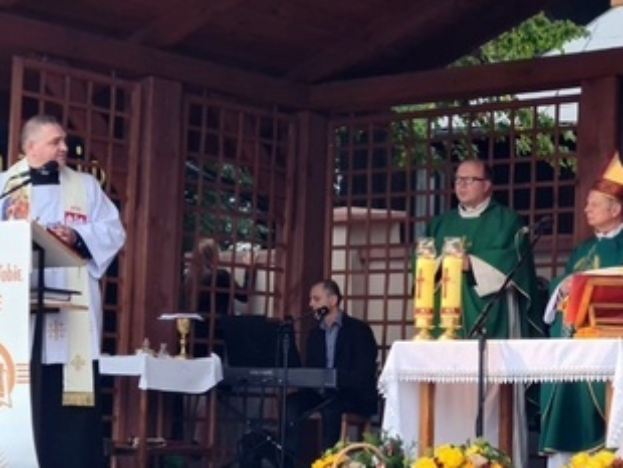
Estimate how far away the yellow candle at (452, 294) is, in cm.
707.4
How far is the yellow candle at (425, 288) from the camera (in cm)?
699.6
